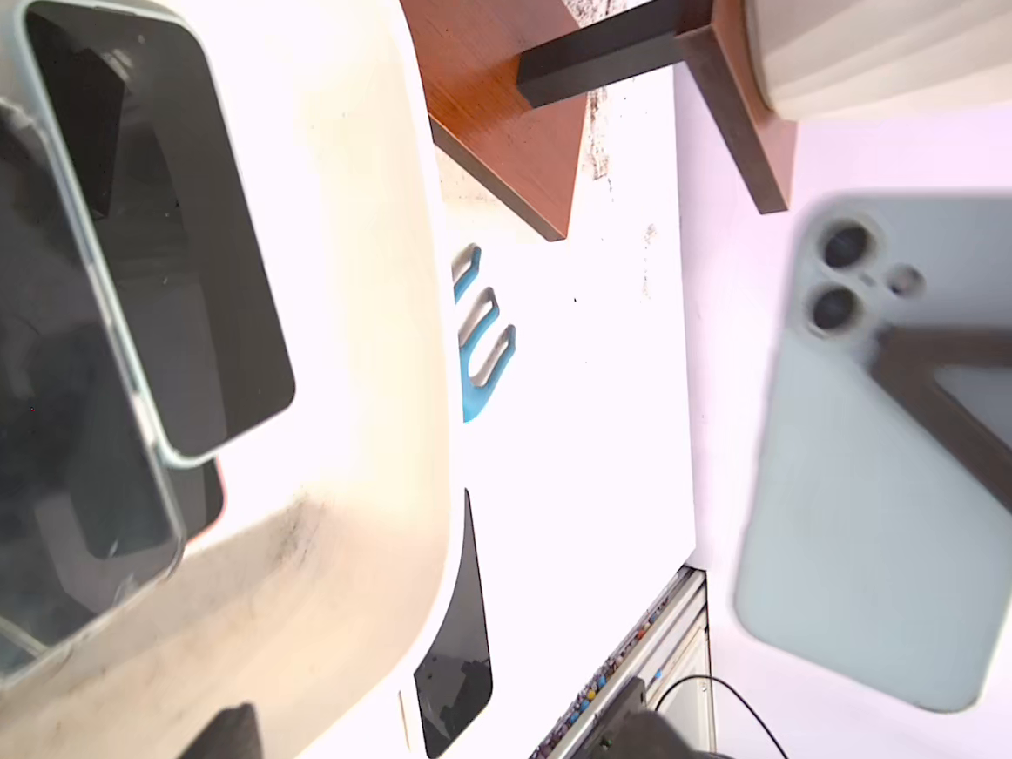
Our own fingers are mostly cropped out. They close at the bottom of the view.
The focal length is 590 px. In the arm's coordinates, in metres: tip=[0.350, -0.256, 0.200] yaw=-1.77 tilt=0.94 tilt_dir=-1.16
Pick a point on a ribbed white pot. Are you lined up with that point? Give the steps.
Ribbed white pot: at (936, 15)
Where the gripper would land if it went straight down: (111, 581)
Gap right in the image ≈ 0.214 m
Gap up in the image ≈ 0.189 m
Image right, in the arm's axes = (cos(yaw), sin(yaw)) = (cos(-1.77), sin(-1.77)) = (-0.198, -0.980)
Image up, in the arm's axes = (-sin(yaw), cos(yaw)) = (0.980, -0.198)
Move = gap right × image right + gap up × image up = 0.214 × (-0.198, -0.980) + 0.189 × (0.980, -0.198) = (0.143, -0.247) m
New position = tip + move = (0.350, -0.256) + (0.143, -0.247) = (0.493, -0.503) m
Distance to move = √(0.143² + (-0.247)²) = 0.285 m
Lined up (within 0.02 m)? 0.285 ≥ 0.02, so no
